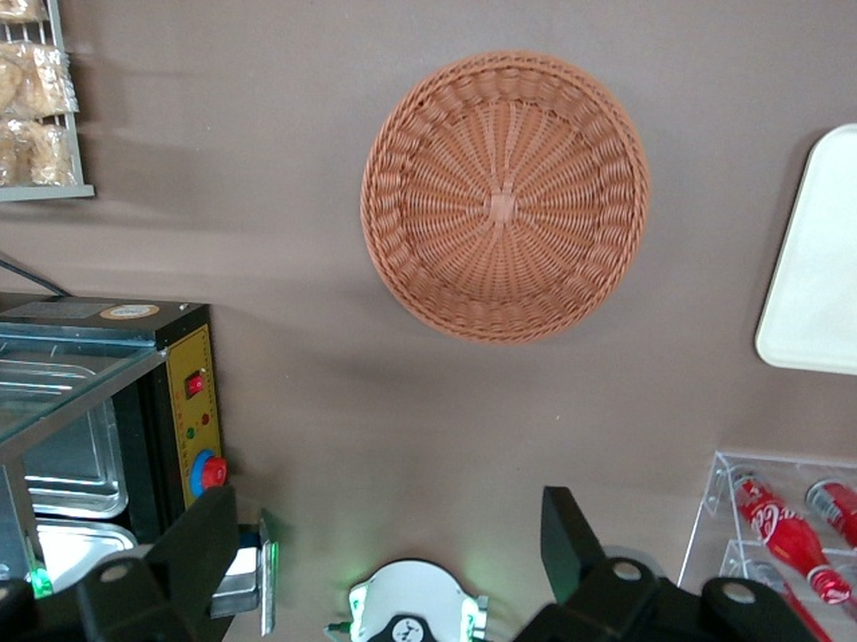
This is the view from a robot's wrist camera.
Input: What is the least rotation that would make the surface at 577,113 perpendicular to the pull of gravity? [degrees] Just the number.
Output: 54
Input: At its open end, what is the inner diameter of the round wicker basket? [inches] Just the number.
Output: 10.8
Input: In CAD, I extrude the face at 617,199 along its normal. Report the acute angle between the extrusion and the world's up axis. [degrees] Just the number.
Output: 57
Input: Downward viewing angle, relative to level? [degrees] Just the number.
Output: 72
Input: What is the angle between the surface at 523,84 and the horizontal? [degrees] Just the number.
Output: 56
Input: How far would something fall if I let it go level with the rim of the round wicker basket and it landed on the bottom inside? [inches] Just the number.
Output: 2.0
